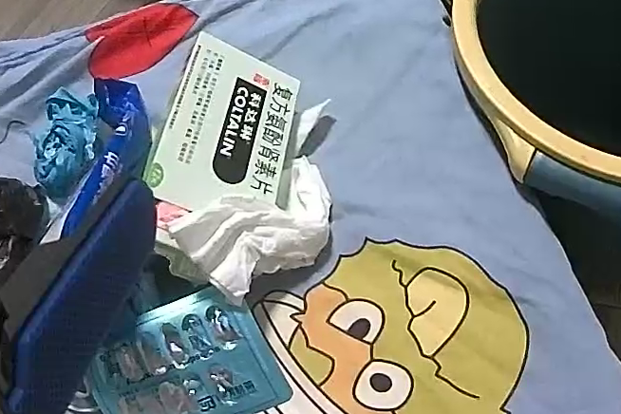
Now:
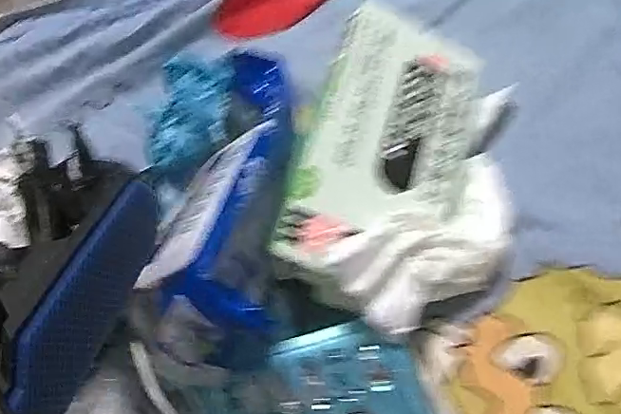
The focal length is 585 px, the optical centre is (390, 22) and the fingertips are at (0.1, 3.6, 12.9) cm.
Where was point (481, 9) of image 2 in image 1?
[309, 41]
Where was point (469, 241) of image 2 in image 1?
[295, 220]
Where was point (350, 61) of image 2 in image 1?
[191, 80]
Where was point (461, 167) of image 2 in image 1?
[290, 164]
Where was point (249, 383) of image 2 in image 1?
[123, 349]
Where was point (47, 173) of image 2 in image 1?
out of view
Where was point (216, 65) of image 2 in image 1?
[89, 99]
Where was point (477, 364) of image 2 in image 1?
[314, 326]
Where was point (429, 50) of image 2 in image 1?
[256, 70]
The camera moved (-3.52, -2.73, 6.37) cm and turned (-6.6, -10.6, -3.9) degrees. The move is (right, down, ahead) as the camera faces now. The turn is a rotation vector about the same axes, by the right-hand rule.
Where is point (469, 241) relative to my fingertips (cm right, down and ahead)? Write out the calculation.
Match in image 1: (295, 220)
Lens distortion: noticeable, but triangulation still works here
Without the rotation = (295, 220) rotated by (6.6, 10.6, 3.9) degrees = (395, 142)
Shift in y = 142 − 241 = -99 px
Pixels from centre = 142 − 22 = 120 px
Depth = (focal length × move down − pixels from centre × move ahead) ÷ shift = (585 × (-2.73) − 120 × 6.37) ÷ (-99) = (-1597.05 − 764.4) ÷ (-99) = -2361.45 ÷ (-99) = 23.9 cm
Right of the camera ≈ 3.4 cm
Down from the camera ≈ 9.5 cm
Offset = (right, down, depth) − fingertips = (3.4, 9.5, 23.9) − (0.1, 3.6, 12.9) = (3.3, 5.9, 11.0) cm
Is that point where the fingertips would close? no
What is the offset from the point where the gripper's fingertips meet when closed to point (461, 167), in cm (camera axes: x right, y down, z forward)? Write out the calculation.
Match in image 1: (290, 164)
Lens distortion: small
Without the rotation = (290, 164) rotated by (6.6, 10.6, 3.9) degrees = (393, 89)
Shift in y = 89 − 167 = -78 px
Pixels from centre = 89 − 22 = 67 px
Depth = (focal length × move down − pixels from centre × move ahead) ÷ shift = (585 × (-2.73) − 67 × 6.37) ÷ (-78) = (-1597.05 − 426.79) ÷ (-78) = -2023.84 ÷ (-78) = 25.9 cm
Right of the camera ≈ 3.3 cm
Down from the camera ≈ 6.7 cm
Offset = (right, down, depth) − fingertips = (3.3, 6.7, 25.9) − (0.1, 3.6, 12.9) = (3.2, 3.1, 13.0) cm
Is that point where the fingertips would close? no
